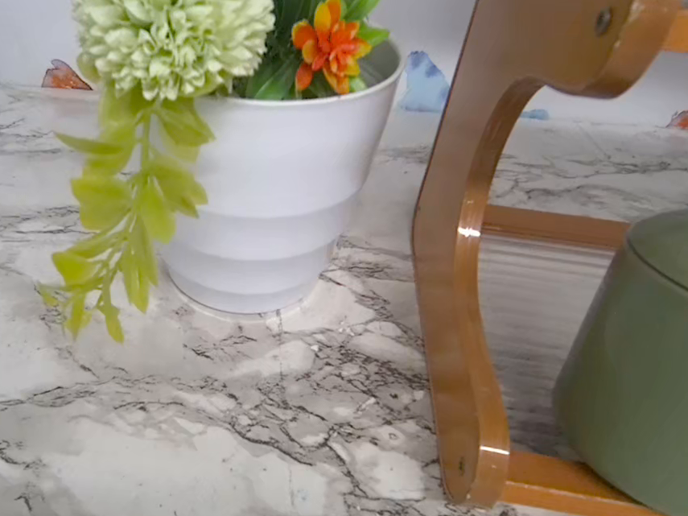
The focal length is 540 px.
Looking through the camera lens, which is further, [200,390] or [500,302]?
[500,302]

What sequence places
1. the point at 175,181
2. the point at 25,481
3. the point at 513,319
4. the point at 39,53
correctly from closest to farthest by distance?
the point at 175,181 → the point at 25,481 → the point at 513,319 → the point at 39,53

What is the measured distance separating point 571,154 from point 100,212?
0.404m

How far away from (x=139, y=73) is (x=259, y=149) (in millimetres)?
57

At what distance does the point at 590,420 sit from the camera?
205 mm

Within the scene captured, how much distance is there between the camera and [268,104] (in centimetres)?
19.4

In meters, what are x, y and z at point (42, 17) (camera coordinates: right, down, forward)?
(-0.243, -0.182, 0.408)

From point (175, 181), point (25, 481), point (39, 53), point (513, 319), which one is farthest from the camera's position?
point (39, 53)

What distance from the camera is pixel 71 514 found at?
18.0cm

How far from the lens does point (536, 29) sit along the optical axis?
0.205 metres

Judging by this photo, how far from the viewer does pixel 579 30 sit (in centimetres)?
17.3

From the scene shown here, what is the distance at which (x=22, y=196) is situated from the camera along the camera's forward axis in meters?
0.316

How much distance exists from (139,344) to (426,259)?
0.154 m

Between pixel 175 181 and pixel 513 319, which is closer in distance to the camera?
pixel 175 181

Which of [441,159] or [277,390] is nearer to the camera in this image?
[277,390]

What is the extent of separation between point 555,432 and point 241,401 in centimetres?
13.4

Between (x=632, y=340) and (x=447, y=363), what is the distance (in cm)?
7.0

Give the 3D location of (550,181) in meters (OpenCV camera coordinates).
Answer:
(0.141, -0.049, 0.435)

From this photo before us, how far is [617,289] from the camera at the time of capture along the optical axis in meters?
0.195

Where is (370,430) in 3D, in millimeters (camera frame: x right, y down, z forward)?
(10, 70, 238)

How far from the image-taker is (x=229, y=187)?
0.696 ft

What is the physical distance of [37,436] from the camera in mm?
199
